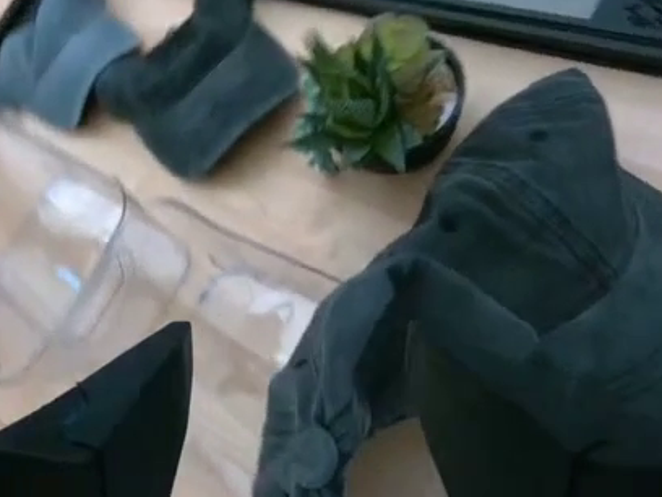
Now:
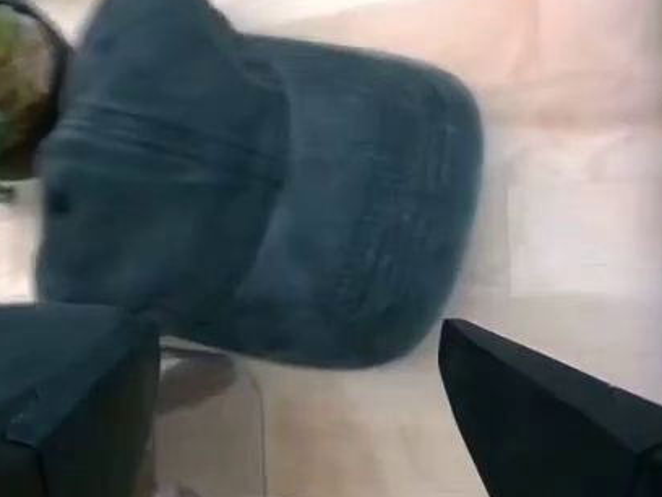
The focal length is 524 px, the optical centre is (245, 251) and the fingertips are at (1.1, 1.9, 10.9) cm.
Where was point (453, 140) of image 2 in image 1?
out of view
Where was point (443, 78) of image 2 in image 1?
out of view
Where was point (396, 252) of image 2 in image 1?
out of view
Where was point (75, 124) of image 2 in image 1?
[498, 182]
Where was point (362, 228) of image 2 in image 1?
[657, 354]
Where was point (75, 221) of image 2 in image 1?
[452, 239]
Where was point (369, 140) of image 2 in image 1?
out of view
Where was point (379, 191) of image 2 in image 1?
out of view
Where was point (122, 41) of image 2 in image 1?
[553, 140]
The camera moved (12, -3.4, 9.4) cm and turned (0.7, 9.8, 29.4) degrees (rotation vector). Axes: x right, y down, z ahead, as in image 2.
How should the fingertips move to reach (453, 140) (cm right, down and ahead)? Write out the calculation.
Match in image 1: out of view, so can't triangulate
Estimated depth ~ 20.0 cm
Right of the camera = (x - centre x) * depth / focal length = (453 - 245) * 20.0 / 524 = 7.9 cm
Down from the camera = (y - centre y) * depth / focal length = (140 - 251) * 20.0 / 524 = -4.2 cm
Offset = (right, down, depth) - fingertips = (7.9, -4.2, 20.0) - (1.1, 1.9, 10.9) = (6.8, -6.1, 9.1) cm
Between the fingers? no
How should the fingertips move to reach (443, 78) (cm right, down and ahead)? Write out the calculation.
Match in image 1: out of view, so can't triangulate
Estimated depth ~ 21.3 cm
Right of the camera = (x - centre x) * depth / focal length = (443 - 245) * 21.3 / 524 = 8.0 cm
Down from the camera = (y - centre y) * depth / focal length = (78 - 251) * 21.3 / 524 = -7.0 cm
Offset = (right, down, depth) - fingertips = (8.0, -7.0, 21.3) - (1.1, 1.9, 10.9) = (6.9, -8.9, 10.4) cm
Between the fingers? no
